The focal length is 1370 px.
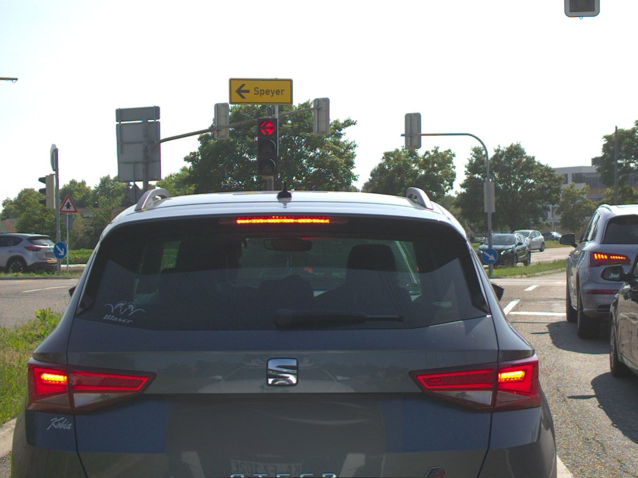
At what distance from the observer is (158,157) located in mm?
51943

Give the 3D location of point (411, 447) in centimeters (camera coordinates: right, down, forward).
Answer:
(27, 61, 401)

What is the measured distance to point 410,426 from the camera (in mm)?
4039

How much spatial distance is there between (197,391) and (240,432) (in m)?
0.19

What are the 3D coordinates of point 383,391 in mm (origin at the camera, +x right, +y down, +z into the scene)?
(188, 439, 3964)

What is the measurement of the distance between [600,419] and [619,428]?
0.43 m

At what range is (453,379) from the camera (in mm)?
4015

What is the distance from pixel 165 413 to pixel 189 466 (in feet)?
0.58

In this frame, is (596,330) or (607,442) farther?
(596,330)

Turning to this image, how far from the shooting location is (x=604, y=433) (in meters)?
9.60

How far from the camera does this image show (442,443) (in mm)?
4008

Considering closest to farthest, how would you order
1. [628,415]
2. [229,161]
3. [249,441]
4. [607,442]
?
[249,441] < [607,442] < [628,415] < [229,161]

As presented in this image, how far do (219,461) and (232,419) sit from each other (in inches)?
5.0

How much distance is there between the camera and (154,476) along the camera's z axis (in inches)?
156

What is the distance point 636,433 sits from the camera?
9572 millimetres

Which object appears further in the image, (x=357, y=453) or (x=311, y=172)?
(x=311, y=172)

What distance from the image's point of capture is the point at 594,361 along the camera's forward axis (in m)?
14.2

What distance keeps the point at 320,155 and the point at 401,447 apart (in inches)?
2528

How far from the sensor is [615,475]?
26.3 ft

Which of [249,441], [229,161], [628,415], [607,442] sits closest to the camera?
[249,441]

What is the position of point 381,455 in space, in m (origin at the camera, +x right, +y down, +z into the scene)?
(0.18, 0.62, 3.92)

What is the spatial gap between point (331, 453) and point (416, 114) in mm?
47747
